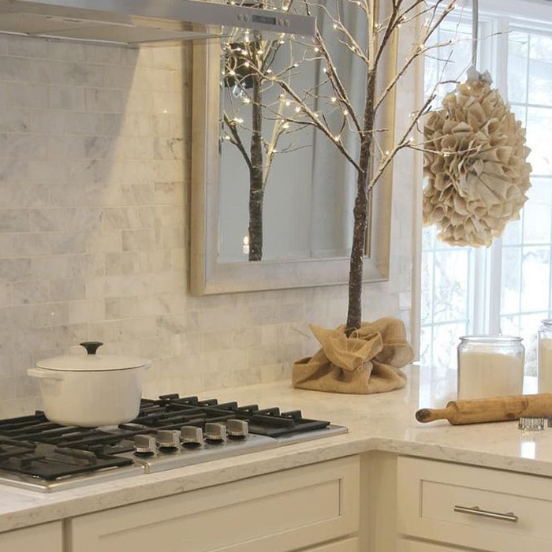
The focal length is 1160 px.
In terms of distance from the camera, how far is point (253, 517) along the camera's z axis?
218cm

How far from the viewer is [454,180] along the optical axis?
3.02 metres

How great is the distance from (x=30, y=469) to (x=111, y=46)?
3.55 feet

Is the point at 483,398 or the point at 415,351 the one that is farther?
the point at 415,351

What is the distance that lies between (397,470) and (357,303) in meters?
0.67

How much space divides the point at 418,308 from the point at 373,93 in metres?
0.81

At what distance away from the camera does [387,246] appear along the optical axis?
3.32 metres

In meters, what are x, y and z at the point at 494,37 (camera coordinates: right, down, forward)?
(0.86, -0.93, 4.54)

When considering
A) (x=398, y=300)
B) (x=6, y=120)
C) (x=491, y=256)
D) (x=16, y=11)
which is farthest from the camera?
(x=491, y=256)

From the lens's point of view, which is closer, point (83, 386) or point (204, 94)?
point (83, 386)

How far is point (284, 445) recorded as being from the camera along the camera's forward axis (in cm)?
227

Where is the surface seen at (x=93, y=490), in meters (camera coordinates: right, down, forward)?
(-0.30, 0.35, 1.92)

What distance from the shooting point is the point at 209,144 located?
110 inches

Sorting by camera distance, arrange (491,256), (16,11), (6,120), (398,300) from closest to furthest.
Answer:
(16,11) → (6,120) → (398,300) → (491,256)

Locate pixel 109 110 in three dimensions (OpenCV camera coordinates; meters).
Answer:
(-0.38, -0.38, 2.65)

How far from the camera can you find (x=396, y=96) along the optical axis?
334 cm

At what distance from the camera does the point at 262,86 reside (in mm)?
2900

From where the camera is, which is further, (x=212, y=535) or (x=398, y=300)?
(x=398, y=300)

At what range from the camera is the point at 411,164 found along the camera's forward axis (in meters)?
3.43

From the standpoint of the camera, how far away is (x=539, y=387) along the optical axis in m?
2.74

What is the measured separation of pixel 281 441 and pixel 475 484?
0.39 metres

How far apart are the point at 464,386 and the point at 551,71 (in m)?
2.60

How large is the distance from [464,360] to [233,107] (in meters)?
0.83
